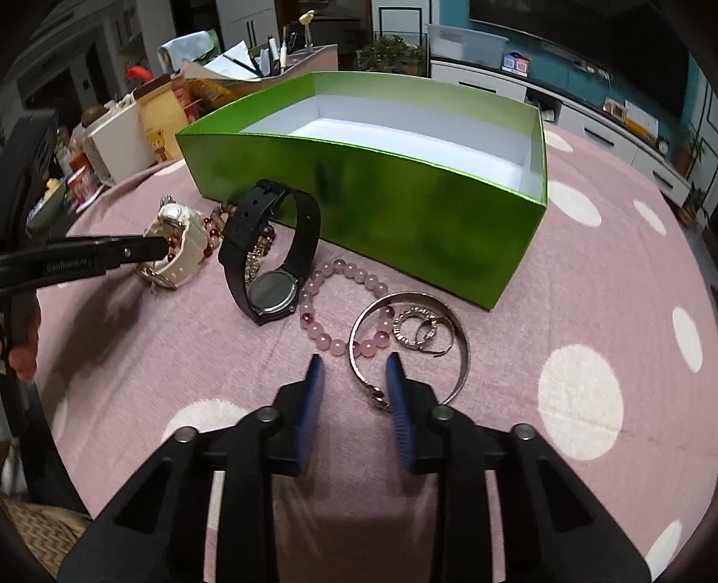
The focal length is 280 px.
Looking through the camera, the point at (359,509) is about 3.6 inches away.
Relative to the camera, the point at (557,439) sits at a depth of 3.8 inches.
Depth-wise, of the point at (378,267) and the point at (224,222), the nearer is the point at (378,267).
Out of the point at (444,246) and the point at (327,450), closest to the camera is the point at (327,450).
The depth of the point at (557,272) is 6.1 inches.
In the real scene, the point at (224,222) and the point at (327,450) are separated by 7.0 inches, point to point.
